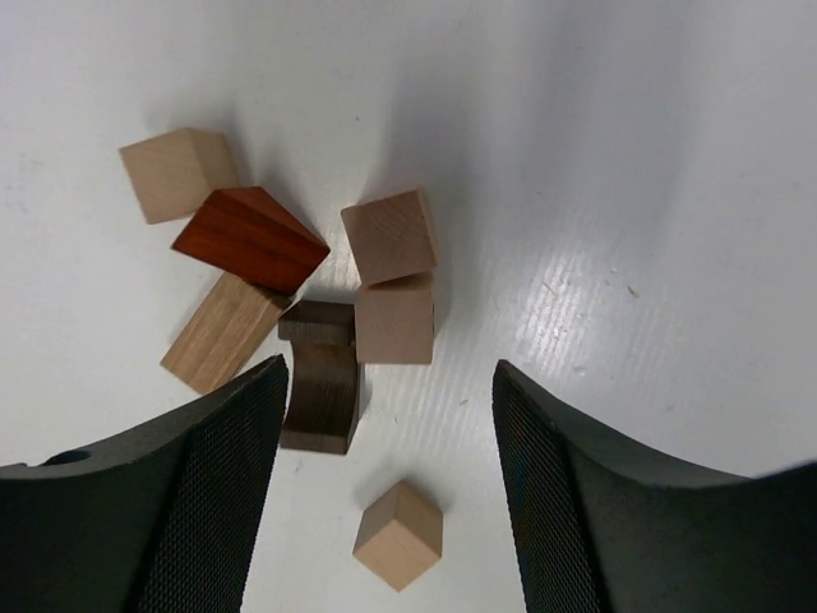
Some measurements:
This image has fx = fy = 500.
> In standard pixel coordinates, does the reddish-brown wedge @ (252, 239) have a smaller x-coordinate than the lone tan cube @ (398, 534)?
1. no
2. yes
2
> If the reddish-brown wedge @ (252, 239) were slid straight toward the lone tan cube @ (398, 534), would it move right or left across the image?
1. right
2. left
1
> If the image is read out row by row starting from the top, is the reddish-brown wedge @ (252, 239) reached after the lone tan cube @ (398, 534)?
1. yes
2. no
2
